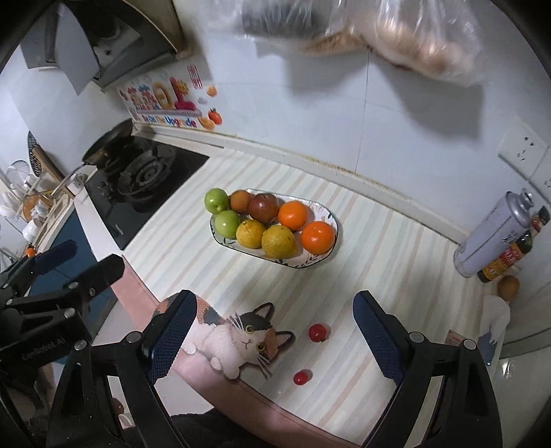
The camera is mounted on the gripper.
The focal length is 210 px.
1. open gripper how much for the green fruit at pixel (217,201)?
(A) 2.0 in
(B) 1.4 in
A
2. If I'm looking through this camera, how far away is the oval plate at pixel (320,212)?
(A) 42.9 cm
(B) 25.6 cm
A
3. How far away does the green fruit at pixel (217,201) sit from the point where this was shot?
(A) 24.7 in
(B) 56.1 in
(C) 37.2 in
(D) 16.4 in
D
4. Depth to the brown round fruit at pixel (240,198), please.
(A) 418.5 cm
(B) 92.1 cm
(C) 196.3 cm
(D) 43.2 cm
D
